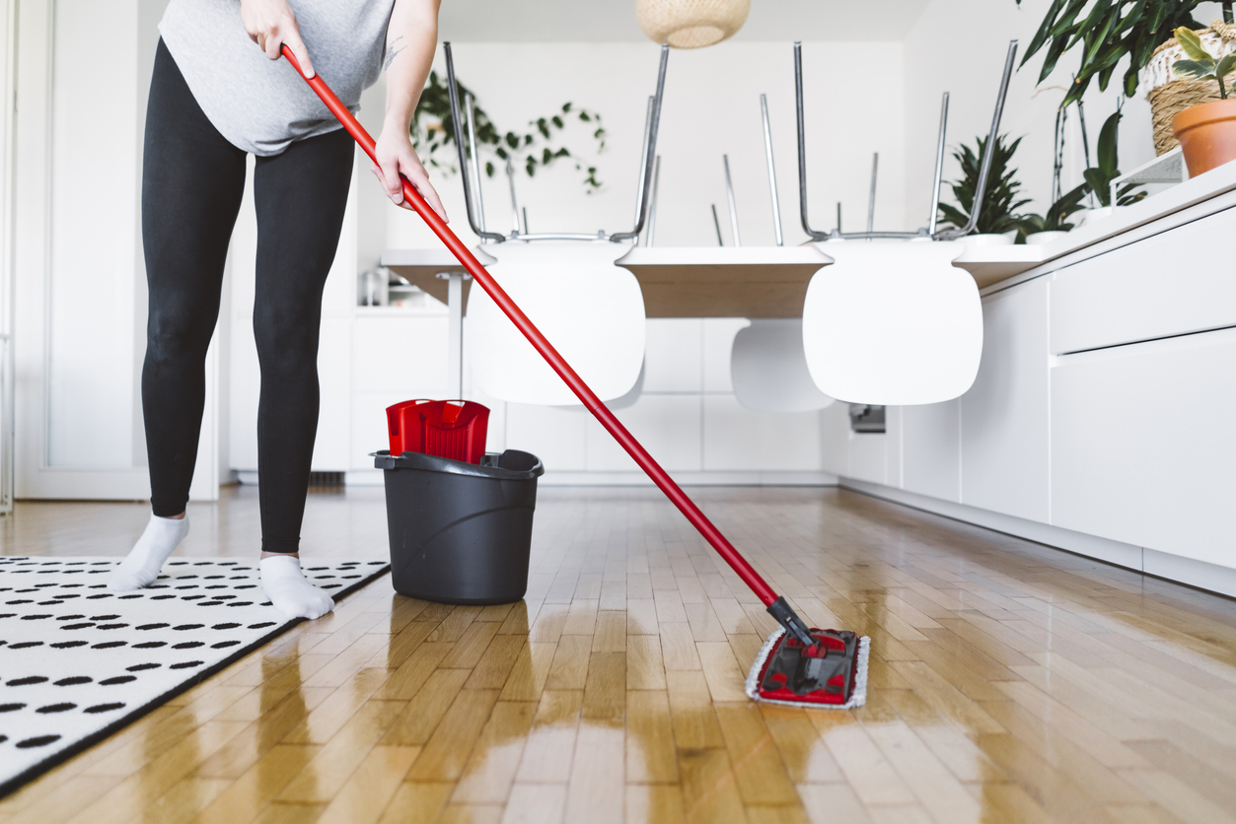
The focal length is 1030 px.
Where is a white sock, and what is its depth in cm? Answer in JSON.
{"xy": [148, 554], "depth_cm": 202.9}
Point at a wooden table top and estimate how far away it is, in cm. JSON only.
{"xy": [713, 274], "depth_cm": 260.3}
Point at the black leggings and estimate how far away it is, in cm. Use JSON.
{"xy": [194, 293], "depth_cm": 192.5}
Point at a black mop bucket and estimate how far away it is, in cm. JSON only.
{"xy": [460, 525], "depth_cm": 193.4}
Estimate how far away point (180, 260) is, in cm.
190.0
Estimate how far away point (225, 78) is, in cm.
185.4
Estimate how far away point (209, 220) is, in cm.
192.2
